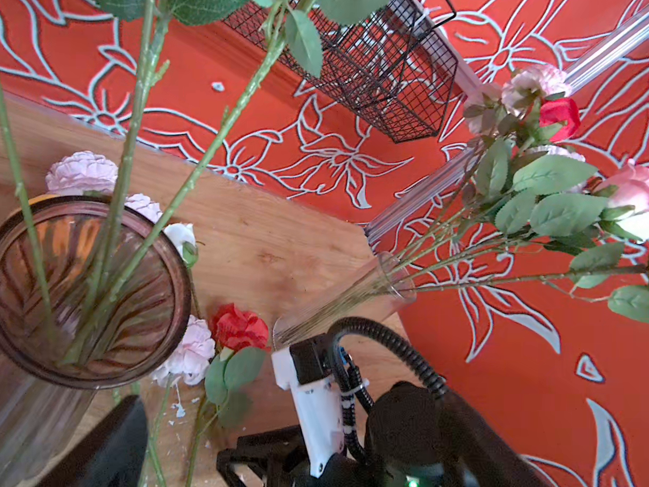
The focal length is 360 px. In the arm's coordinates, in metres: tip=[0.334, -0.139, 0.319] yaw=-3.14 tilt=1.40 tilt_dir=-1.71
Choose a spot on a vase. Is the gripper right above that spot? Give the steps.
Vase: at (79, 292)
Where the gripper would land: below the image
Error right in the image ≈ -0.048 m
Error up in the image ≈ 0.094 m
Image right, in the arm's axes = (cos(yaw), sin(yaw)) = (cos(-3.14), sin(-3.14)) = (-1.000, -0.002)
Image up, in the arm's axes = (-sin(yaw), cos(yaw)) = (0.002, -1.000)
Move = error right * image right + error up * image up = -0.048 * (-1.000, -0.002) + 0.094 * (0.002, -1.000) = (0.048, -0.094) m
Target = tip + move = (0.334, -0.139) + (0.048, -0.094) = (0.382, -0.233) m
Distance to move = sqrt(0.048^2 + (-0.094)^2) = 0.106 m
Lined up (within 0.02 m)? 0.106 >= 0.02, so no
